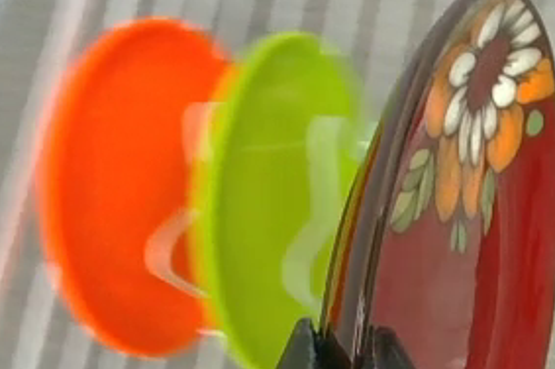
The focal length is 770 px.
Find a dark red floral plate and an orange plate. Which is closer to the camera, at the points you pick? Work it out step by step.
Dark red floral plate: pixel (446, 262), depth ≈ 18.9 cm
Orange plate: pixel (132, 106), depth ≈ 32.8 cm
Compare the depths: 18.9 < 32.8
Closer: dark red floral plate
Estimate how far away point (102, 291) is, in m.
0.32
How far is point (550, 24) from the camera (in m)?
0.43
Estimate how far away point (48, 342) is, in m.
0.41
